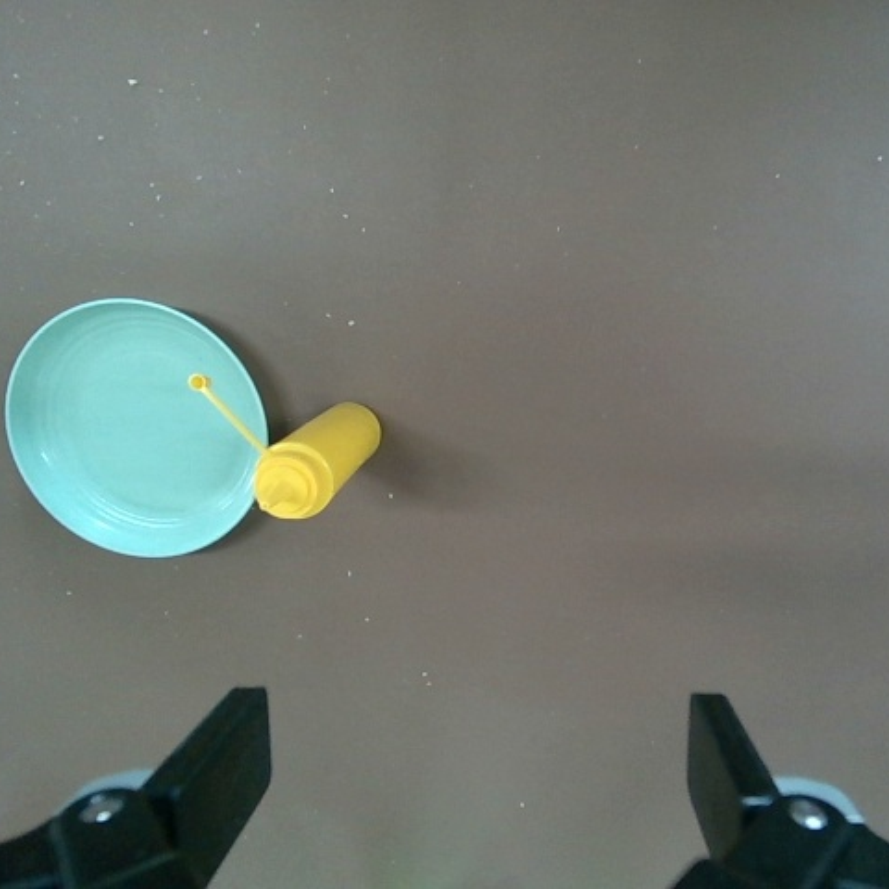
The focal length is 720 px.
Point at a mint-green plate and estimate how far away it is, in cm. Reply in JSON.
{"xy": [123, 430], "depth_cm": 55.3}
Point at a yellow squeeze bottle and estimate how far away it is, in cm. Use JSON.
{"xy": [315, 463], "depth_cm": 41.7}
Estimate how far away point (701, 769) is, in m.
0.138
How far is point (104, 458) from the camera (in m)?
0.558
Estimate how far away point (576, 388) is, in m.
0.545
